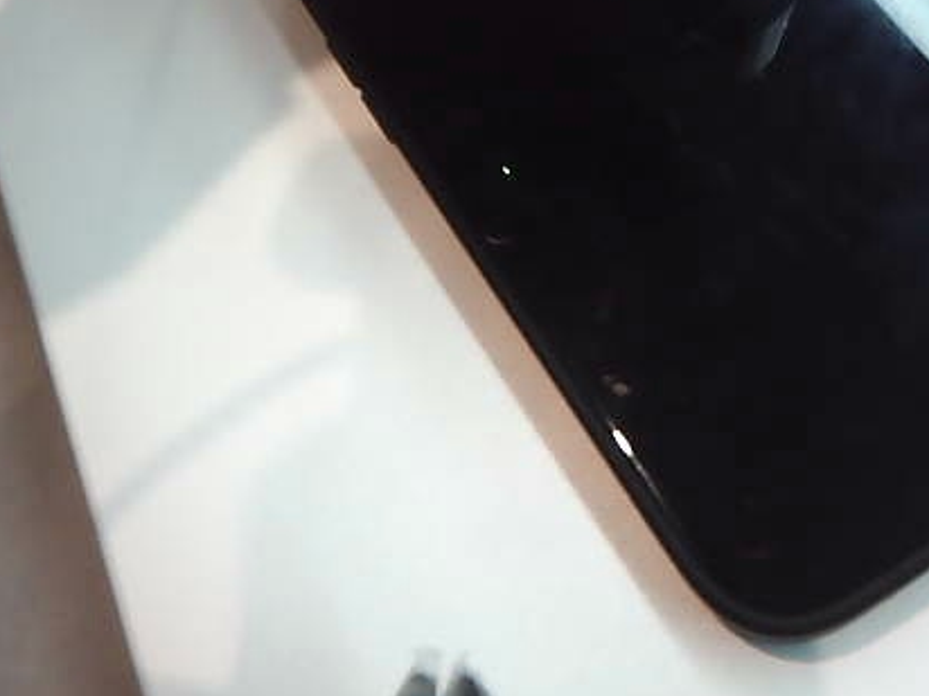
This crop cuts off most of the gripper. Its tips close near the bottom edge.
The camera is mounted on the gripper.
Query: Please estimate the fingertips' distance from the phone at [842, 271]. In inches, please.
Result: 3.1 inches
